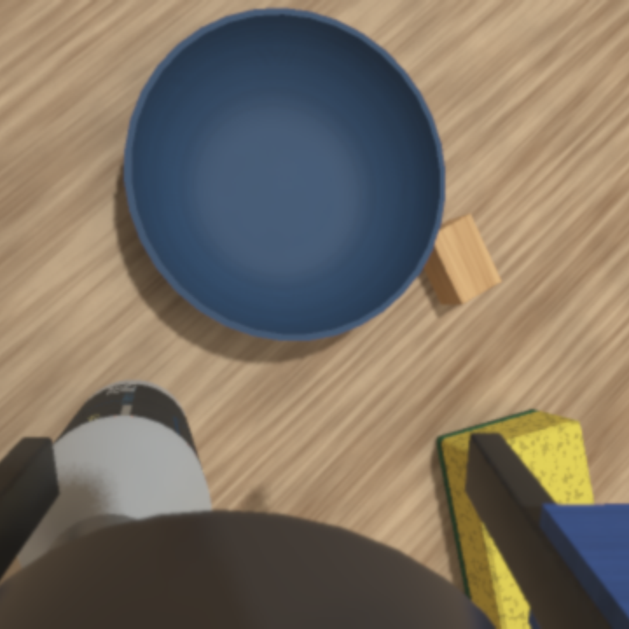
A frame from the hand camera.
how much do i slide the jaws over and up or down so they're lined up on the bottle at x=121, y=465
(in inches) Answer: 1.5 in left, 0.3 in down
Give the horizontal offset in the image from the fingertips to the spot at x=290, y=161. (in inches) Answer: 0.3 in right
How do I reposition the tool tip sideways and up or down so it's aimed at the bowl at x=285, y=173, in inches? Answer: 0.2 in right, 2.6 in up
Which direction along the image's vertical axis must the gripper shift to point at the block at x=460, y=262? Answer: up
For alignment with the spot at x=290, y=161, how much vertical motion in the tool frame does the gripper need, in inches? Answer: 2.9 in up
The bottle at x=121, y=465 — how far ahead of the fingertips along the approach axis, in inches? Answer: 0.5 in
